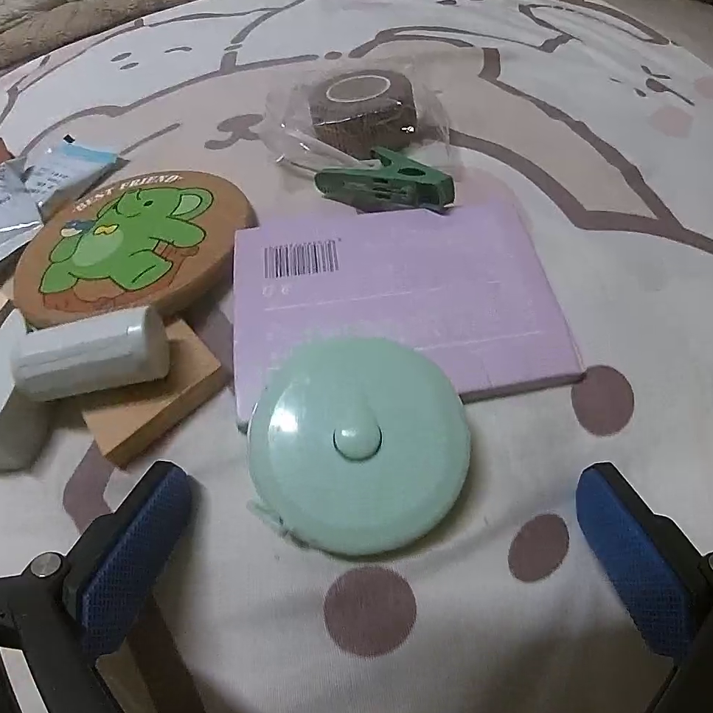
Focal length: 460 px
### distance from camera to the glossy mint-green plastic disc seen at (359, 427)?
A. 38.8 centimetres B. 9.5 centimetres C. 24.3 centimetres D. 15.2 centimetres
B

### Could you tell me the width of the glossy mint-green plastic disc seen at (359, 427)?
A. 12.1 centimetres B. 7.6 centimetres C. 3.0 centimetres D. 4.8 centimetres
D

